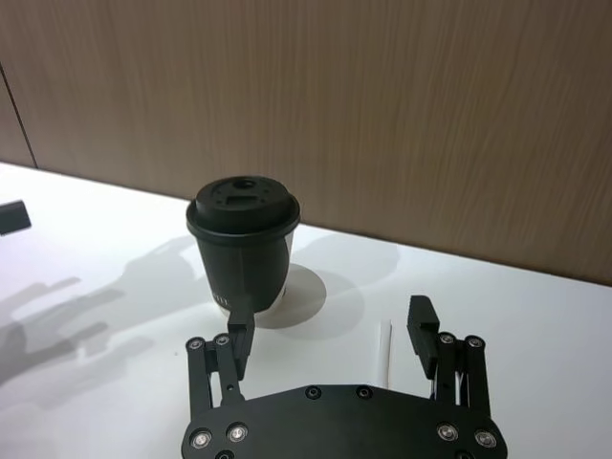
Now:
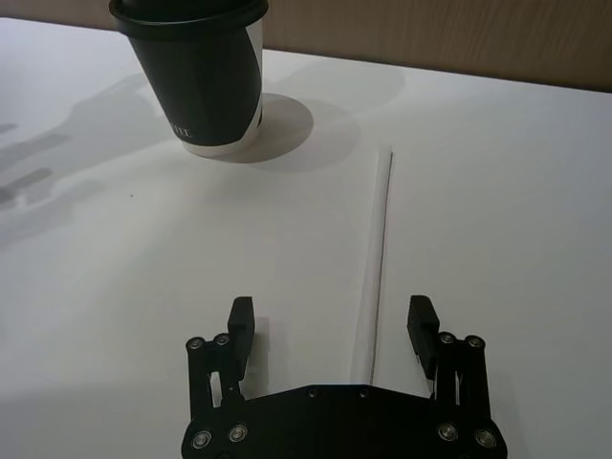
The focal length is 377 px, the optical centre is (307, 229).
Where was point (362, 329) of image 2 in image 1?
out of view
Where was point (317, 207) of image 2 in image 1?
[330, 374]
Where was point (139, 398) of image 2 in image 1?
out of view
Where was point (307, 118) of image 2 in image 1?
[321, 288]
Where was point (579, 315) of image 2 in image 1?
out of view
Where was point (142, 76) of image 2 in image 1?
[185, 240]
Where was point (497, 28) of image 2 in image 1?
[471, 224]
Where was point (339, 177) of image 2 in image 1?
[348, 346]
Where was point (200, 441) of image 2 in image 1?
on the gripper
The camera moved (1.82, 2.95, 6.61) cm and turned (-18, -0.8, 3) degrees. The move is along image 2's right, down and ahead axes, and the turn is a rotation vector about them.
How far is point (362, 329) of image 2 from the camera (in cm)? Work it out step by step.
Same point in image 1: out of view, so can't triangulate
Estimated depth ≈ 18.4 cm
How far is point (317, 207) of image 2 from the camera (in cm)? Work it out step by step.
Same point in image 1: (330, 374)
Lens distortion: small
Without the rotation = (330, 374) rotated by (18, 0.8, -3) degrees = (338, 248)
Parallax in y = 248 − 207 = 41 px
Pixels from centre = 248 − 229 = 19 px
Depth = (focal length × move down − pixels from centre × move ahead) ÷ parallax = (377 × 2.95 − 19 × 6.61) ÷ 41 = (1112.15 − 125.59) ÷ 41 = 986.56 ÷ 41 = 24.1 cm
